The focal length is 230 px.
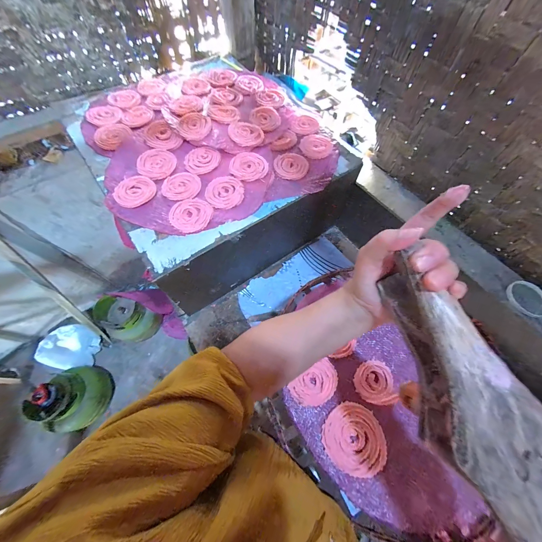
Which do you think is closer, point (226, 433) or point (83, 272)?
point (226, 433)

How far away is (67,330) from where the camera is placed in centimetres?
128.0

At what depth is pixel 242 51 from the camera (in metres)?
0.895

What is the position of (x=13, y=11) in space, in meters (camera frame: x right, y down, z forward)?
(-0.655, -0.660, 0.596)

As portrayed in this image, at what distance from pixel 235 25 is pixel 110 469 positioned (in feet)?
3.932

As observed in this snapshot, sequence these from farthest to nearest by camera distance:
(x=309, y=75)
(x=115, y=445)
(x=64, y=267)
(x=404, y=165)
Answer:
1. (x=64, y=267)
2. (x=309, y=75)
3. (x=404, y=165)
4. (x=115, y=445)

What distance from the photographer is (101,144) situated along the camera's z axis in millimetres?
530

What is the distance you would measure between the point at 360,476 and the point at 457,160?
687mm

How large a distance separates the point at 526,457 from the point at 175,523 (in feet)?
0.765

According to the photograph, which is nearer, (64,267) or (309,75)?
(309,75)

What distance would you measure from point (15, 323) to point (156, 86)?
1297 millimetres

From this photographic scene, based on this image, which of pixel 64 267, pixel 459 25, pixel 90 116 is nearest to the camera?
pixel 459 25

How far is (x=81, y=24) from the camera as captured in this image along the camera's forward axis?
0.686m

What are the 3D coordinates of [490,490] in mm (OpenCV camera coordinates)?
(139, 139, 149)

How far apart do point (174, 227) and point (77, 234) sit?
2.857 ft

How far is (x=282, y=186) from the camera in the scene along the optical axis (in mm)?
506

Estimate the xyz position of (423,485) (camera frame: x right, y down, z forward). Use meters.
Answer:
(0.204, 0.288, 0.314)

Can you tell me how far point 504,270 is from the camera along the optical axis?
59.6 centimetres

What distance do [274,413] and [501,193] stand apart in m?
0.676

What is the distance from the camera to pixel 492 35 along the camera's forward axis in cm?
41.6

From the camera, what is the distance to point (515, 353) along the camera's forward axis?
1.708 feet

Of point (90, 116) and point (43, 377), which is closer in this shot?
point (90, 116)

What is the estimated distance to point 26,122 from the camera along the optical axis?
29.41 inches
